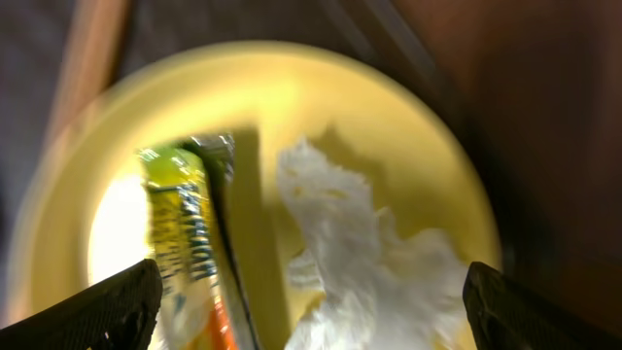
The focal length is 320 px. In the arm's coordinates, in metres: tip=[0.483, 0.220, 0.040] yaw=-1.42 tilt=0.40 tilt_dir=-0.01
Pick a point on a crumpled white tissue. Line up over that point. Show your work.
Crumpled white tissue: pixel (369, 262)
Going straight down, the gripper lands at: (302, 253)
Offset right in the picture ≈ 0.028 m
Offset up in the picture ≈ -0.002 m
Picture right, in the arm's axes = (cos(yaw), sin(yaw)) = (cos(-1.42), sin(-1.42)) = (0.150, -0.989)
Picture up, in the arm's axes = (-sin(yaw), cos(yaw)) = (0.989, 0.150)
Move = offset right × picture right + offset up × picture up = 0.028 × (0.150, -0.989) + (-0.002) × (0.989, 0.150) = (0.002, -0.028) m
Target = tip + move = (0.483, 0.220) + (0.002, -0.028) = (0.485, 0.192) m
Length of the move = √(0.002² + (-0.028)²) = 0.028 m
Lined up before the move (within 0.02 m)? 0.028 ≥ 0.02, so no
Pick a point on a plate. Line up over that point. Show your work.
Plate: pixel (291, 107)
Going straight down, the gripper lands at: (302, 253)
Offset right in the picture ≈ -0.005 m
Offset up in the picture ≈ 0.060 m
Picture right, in the arm's axes = (cos(yaw), sin(yaw)) = (cos(-1.42), sin(-1.42)) = (0.150, -0.989)
Picture up, in the arm's axes = (-sin(yaw), cos(yaw)) = (0.989, 0.150)
Move = offset right × picture right + offset up × picture up = -0.005 × (0.150, -0.989) + 0.060 × (0.989, 0.150) = (0.059, 0.014) m
Target = tip + move = (0.483, 0.220) + (0.059, 0.014) = (0.542, 0.234) m
Length of the move = √(0.059² + 0.014²) = 0.061 m
Lined up before the move (within 0.02 m)? 0.061 ≥ 0.02, so no
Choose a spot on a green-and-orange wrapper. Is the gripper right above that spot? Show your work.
Green-and-orange wrapper: pixel (185, 242)
Going straight down, the gripper lands at: (302, 253)
Offset right in the picture ≈ -0.046 m
Offset up in the picture ≈ 0.007 m
Picture right, in the arm's axes = (cos(yaw), sin(yaw)) = (cos(-1.42), sin(-1.42)) = (0.150, -0.989)
Picture up, in the arm's axes = (-sin(yaw), cos(yaw)) = (0.989, 0.150)
Move = offset right × picture right + offset up × picture up = -0.046 × (0.150, -0.989) + 0.007 × (0.989, 0.150) = (0.000, 0.047) m
Target = tip + move = (0.483, 0.220) + (0.000, 0.047) = (0.483, 0.267) m
Length of the move = √(0.000² + 0.047²) = 0.047 m
Lined up (within 0.02 m)? 0.047 ≥ 0.02, so no
